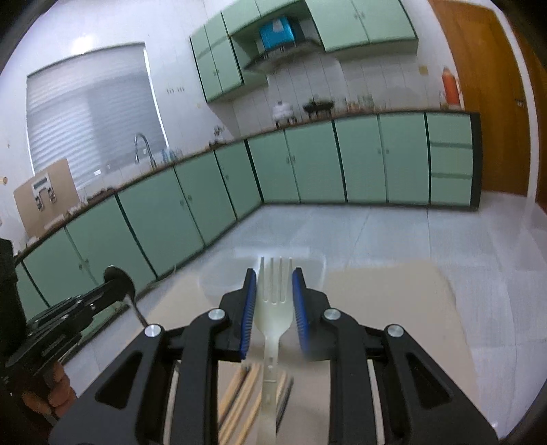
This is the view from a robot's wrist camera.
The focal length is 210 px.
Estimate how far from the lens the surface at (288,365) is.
23.2 cm
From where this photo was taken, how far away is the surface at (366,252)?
115.9 cm
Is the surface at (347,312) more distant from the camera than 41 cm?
no
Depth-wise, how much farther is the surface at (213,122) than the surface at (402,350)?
220.4 cm
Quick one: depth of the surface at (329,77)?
167.8 cm
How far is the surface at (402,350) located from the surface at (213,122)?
267.0 cm
